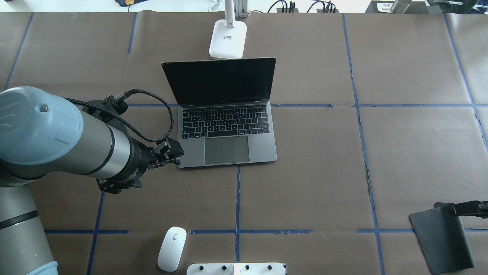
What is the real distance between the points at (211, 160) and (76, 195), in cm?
40.9
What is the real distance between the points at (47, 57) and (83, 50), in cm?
12.3
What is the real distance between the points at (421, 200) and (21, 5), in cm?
173.7
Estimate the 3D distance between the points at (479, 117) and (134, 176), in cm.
107.3
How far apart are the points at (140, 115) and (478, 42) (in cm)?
125.5
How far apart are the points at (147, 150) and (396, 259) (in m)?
0.722
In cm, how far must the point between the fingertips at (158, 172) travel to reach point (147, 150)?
12.5
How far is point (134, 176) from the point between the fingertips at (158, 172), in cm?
13.6
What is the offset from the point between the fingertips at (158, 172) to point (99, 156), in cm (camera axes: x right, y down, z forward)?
0.3, -4.9, -23.0
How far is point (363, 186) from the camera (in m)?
0.802
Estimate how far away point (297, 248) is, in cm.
74.0
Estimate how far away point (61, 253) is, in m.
0.733
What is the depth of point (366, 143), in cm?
85.4
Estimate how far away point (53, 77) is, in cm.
93.2
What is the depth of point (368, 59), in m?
0.974
